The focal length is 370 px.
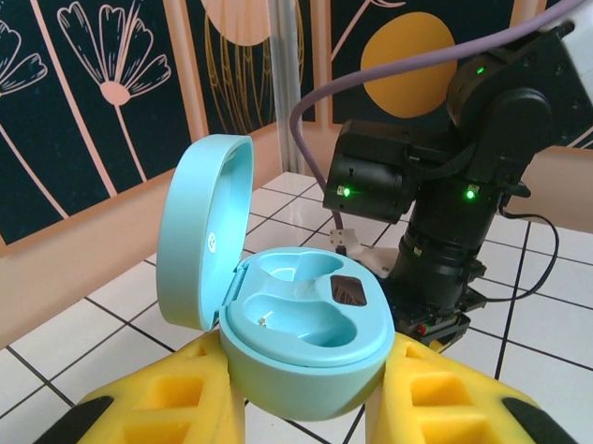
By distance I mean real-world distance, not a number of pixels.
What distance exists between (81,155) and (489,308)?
0.553m

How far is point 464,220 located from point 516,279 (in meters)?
0.303

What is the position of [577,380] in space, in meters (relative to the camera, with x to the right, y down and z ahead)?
(0.274, 0.155, 0.359)

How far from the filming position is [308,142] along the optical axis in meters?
0.857

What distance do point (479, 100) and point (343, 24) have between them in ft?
1.874

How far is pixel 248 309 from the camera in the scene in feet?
0.280

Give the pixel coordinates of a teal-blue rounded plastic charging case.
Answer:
(297, 334)

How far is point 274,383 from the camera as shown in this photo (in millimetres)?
71

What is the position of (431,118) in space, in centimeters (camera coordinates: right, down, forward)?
(25.3, -19.4, 69.4)

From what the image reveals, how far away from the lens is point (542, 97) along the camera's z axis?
0.201 metres

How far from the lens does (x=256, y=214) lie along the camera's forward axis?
27.32 inches

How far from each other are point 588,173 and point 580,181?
1.6 cm

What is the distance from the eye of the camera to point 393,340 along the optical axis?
0.266ft

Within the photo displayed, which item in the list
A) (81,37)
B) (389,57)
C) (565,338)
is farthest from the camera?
(389,57)

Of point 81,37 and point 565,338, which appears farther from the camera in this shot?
point 81,37

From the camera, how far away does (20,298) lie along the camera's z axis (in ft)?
1.491

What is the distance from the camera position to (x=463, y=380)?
6.8 centimetres

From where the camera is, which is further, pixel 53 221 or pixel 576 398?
pixel 53 221
